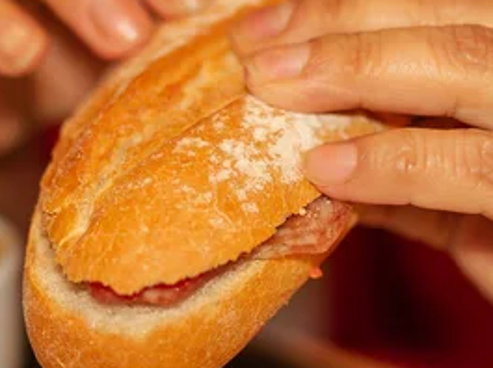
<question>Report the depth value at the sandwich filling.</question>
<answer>38.2 cm.</answer>
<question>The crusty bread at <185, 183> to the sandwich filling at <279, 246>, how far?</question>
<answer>2.6 cm.</answer>
